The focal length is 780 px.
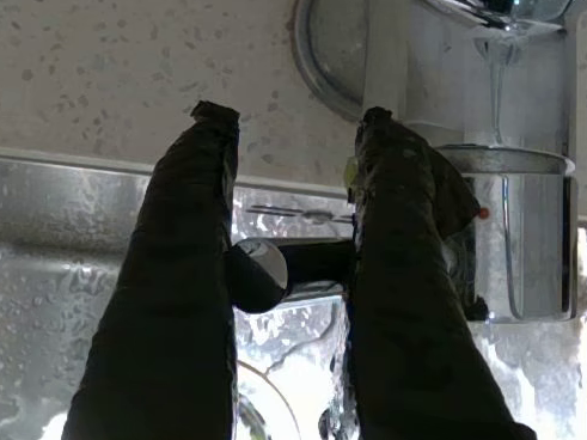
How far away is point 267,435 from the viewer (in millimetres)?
441

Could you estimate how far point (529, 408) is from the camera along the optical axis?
1.580 ft

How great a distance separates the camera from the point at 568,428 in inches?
19.12

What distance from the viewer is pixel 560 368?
1.596ft

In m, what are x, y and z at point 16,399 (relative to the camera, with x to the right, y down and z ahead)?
(-0.145, 0.095, 0.398)

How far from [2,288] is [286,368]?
0.533 ft

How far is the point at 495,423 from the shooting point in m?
0.084

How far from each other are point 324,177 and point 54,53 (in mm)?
89

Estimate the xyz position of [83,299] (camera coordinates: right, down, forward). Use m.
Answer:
(-0.112, 0.043, 0.410)

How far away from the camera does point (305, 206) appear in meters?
0.254

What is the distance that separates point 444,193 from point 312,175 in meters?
0.108

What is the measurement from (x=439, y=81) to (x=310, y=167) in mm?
75

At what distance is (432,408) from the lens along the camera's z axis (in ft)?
0.279

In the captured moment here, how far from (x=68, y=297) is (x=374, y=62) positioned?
27.3 centimetres

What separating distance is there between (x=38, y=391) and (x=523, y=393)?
280mm

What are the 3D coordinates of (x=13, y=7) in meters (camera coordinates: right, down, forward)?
(-0.081, -0.062, 0.219)

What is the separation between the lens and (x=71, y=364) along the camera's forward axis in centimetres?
40.8

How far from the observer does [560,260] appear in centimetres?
17.0
